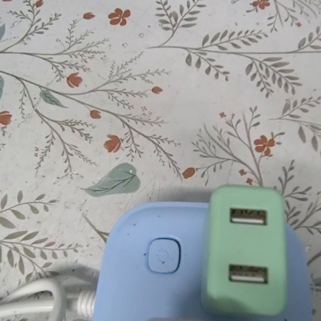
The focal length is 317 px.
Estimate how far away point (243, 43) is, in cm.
22.8
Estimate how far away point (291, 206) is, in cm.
18.8
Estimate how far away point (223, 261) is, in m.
0.103
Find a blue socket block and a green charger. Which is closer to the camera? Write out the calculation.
Blue socket block: at (129, 295), depth ≈ 14.5 cm
Green charger: at (244, 250), depth ≈ 10.4 cm
Depths: 10.4 < 14.5
Answer: green charger
